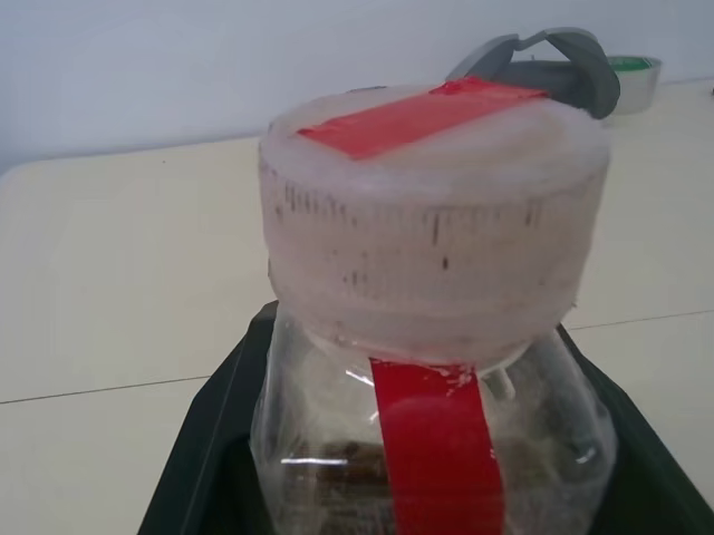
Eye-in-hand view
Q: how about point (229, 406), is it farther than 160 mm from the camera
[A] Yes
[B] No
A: [B]
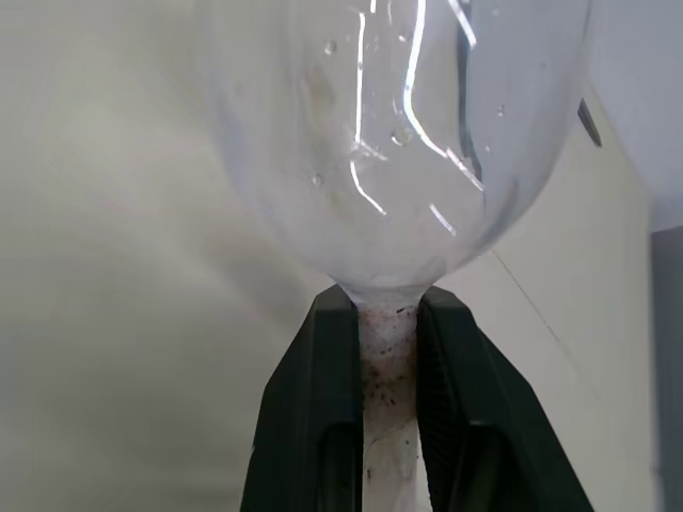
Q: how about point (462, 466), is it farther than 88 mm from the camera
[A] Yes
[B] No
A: [B]
